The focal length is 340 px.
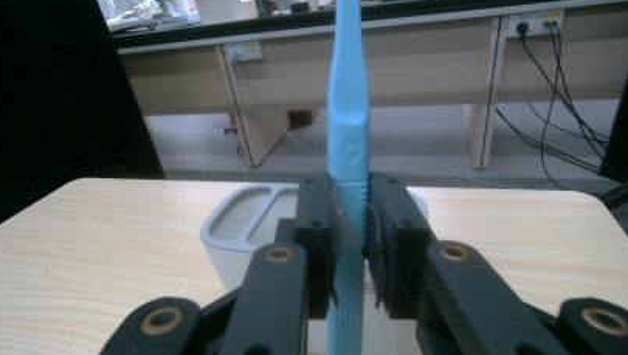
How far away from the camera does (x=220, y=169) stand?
75.19 inches

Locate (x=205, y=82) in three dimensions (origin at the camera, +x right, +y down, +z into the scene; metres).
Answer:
(-0.530, -0.463, 1.650)

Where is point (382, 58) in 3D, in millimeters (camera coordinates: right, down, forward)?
(272, -475, 1334)

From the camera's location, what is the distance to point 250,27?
106.0 centimetres

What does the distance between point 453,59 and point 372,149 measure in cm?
69.2

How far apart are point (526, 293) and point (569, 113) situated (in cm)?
183.7

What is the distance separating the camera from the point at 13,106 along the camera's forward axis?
1.121m

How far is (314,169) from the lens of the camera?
5.809 feet

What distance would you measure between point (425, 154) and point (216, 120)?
1606mm

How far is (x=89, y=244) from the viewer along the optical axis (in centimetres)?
43.5

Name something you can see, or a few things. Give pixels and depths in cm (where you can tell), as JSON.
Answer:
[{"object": "toothbrush handle", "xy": [348, 109], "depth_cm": 9.3}, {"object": "cup", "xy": [245, 225]}]

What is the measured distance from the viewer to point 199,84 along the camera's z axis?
166.2cm

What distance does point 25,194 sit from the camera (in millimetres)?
1186

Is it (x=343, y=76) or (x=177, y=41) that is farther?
(x=177, y=41)

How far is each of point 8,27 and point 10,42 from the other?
0.046 m

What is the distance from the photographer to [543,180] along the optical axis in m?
1.397

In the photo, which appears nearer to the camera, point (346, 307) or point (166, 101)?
point (346, 307)

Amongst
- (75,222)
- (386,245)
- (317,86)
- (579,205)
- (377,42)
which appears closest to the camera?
(386,245)
